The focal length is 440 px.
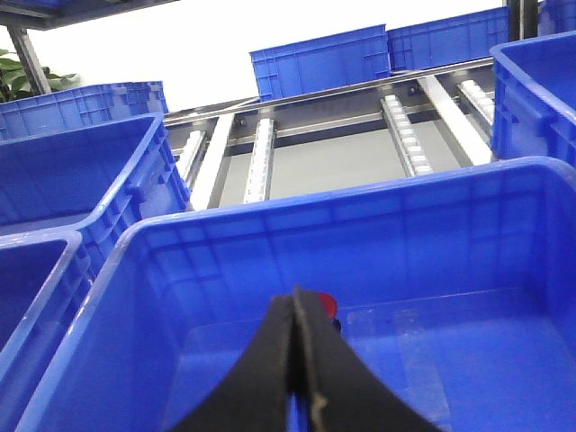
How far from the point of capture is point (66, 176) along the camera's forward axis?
0.82 meters

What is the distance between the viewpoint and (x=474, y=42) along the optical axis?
5.620ft

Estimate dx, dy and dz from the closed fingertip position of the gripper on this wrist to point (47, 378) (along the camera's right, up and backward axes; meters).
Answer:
(-0.174, -0.092, -0.204)

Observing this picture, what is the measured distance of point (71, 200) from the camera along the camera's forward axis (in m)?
0.84

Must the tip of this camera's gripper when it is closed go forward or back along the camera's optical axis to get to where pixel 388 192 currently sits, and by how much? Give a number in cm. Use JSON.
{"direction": "forward", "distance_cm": 31.5}

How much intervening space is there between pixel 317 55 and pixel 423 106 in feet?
1.69

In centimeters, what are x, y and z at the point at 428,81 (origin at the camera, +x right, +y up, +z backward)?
(33.5, 29.0, -104.0)

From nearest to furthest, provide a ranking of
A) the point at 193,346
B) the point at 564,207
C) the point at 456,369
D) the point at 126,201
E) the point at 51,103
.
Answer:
the point at 564,207, the point at 456,369, the point at 193,346, the point at 126,201, the point at 51,103

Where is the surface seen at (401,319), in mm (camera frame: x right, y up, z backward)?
(130, -126, -496)

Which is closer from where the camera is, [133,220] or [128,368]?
[128,368]

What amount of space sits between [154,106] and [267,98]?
646 millimetres

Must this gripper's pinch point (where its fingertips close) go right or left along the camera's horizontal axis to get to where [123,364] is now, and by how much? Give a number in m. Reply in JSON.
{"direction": "left", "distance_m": 0.147}

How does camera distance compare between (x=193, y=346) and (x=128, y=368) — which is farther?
(x=193, y=346)

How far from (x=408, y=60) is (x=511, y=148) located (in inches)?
47.36

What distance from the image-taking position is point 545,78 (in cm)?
70.4

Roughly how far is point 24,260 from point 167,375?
0.661 feet

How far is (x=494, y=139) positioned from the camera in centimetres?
71.9

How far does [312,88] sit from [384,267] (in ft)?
3.54

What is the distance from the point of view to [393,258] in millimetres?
477

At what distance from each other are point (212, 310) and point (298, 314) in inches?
17.67

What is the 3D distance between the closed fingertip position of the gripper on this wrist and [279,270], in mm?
375

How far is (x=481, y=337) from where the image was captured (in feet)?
1.50

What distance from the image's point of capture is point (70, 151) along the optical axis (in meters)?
0.79

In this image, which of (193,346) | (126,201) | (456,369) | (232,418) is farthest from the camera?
(126,201)

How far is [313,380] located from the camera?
75 mm

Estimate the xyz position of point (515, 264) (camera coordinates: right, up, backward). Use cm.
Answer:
(24.7, -6.3, -47.9)

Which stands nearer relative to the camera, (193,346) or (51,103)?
(193,346)
